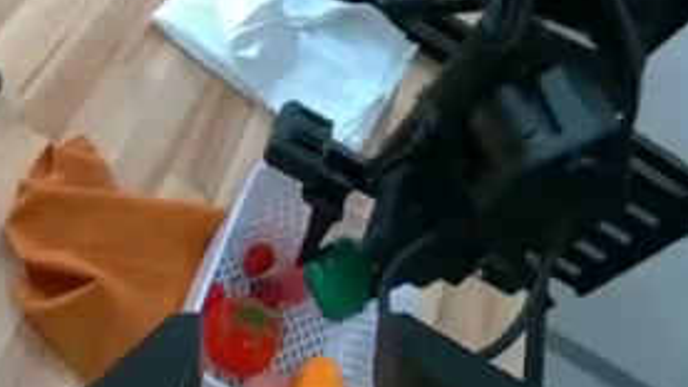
- Compute the depth of the spot at (284, 83) in camera coordinates. Use inches. Just the number.
= 30.6
- What's the extra depth of the spot at (607, 239) beyond the spot at (192, 60), in inches? Just the number.
= 13.1
- How far from the camera would you say the spot at (413, 43) is, in inches? Just the number.
= 36.9
- Determine whether the spot at (532, 274) or the spot at (443, 31) is closer to the camera.
= spot at (532, 274)
